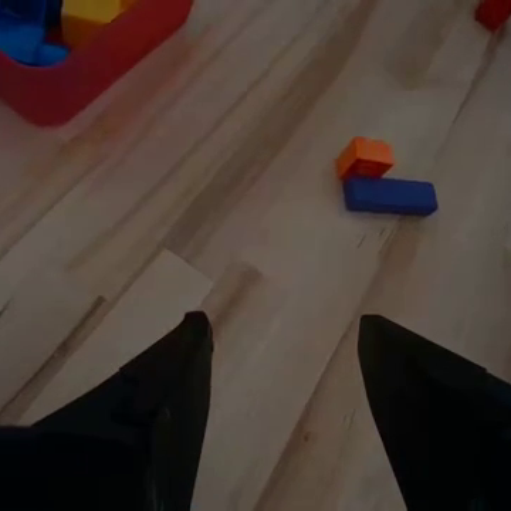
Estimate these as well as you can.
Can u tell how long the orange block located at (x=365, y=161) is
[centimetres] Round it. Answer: About 4 centimetres.
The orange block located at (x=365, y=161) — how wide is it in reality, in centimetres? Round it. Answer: About 3 centimetres.
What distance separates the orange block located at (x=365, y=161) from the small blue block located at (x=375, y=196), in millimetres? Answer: About 29 millimetres.
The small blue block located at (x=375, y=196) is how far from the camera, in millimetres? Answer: About 352 millimetres.
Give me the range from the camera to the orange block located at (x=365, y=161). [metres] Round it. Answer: About 0.34 metres.
